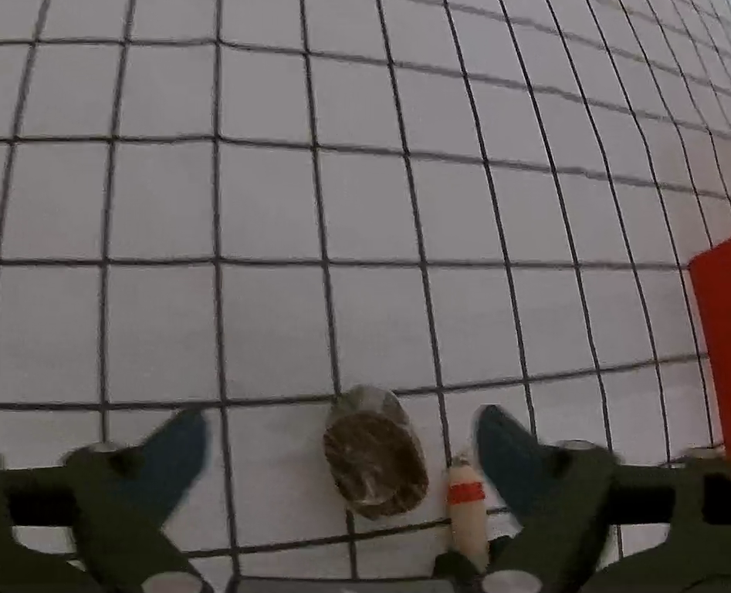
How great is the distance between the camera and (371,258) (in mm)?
204

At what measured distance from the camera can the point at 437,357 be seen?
202mm

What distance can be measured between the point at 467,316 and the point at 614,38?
0.23m

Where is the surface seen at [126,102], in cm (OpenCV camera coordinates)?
(-8.6, -7.0, 18.8)

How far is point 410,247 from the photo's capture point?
0.21 m

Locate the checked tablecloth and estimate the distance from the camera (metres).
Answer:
(272, 113), 0.207 metres

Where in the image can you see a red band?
(466,491)

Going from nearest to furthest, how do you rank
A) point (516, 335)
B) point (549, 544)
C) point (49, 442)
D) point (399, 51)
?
1. point (549, 544)
2. point (49, 442)
3. point (516, 335)
4. point (399, 51)

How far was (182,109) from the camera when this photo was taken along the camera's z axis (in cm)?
19.5

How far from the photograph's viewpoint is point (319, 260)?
0.20 metres

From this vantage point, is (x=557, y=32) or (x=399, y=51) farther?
(x=557, y=32)

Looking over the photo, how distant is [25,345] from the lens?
154 millimetres

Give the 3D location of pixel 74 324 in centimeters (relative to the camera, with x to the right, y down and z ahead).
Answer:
(-8.9, 0.9, 16.2)

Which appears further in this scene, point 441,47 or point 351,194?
point 441,47

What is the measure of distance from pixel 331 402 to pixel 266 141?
9.6cm

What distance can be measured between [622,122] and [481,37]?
9.1cm

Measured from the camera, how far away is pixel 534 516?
0.08 m

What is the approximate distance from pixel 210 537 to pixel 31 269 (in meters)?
0.10

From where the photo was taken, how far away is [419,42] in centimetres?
24.6
